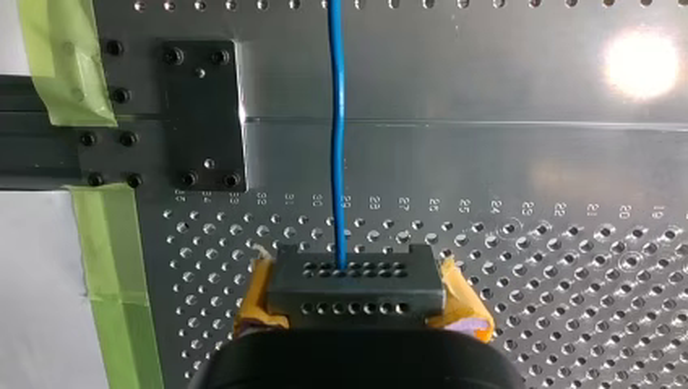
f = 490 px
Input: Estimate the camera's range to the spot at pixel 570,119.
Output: 29.9 cm.
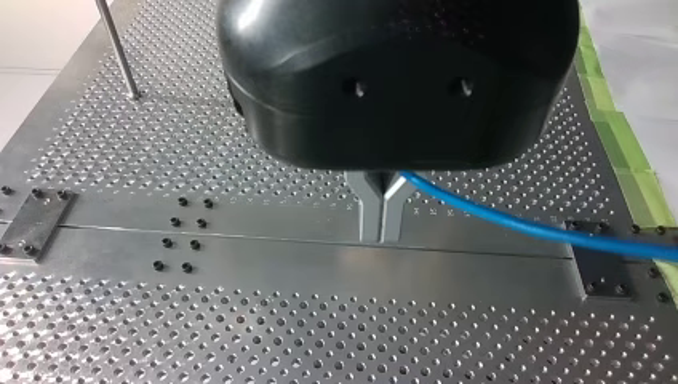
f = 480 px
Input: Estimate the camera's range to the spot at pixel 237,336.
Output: 47.2 cm.
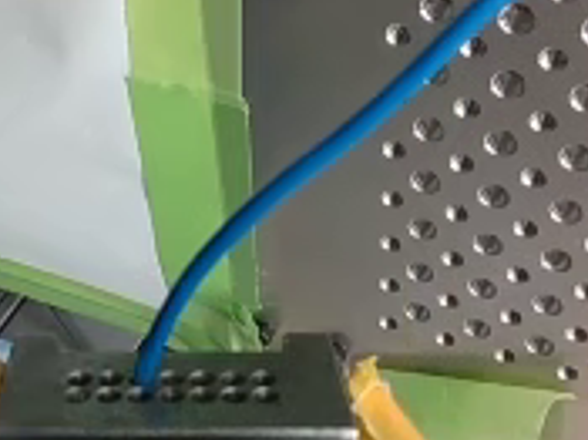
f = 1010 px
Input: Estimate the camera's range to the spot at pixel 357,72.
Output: 29.8 cm.
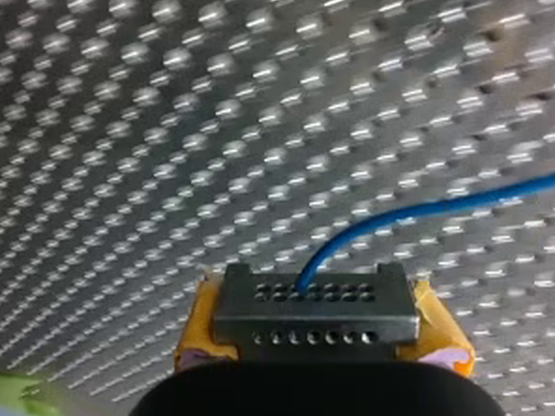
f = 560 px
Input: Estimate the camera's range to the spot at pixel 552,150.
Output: 20.4 cm.
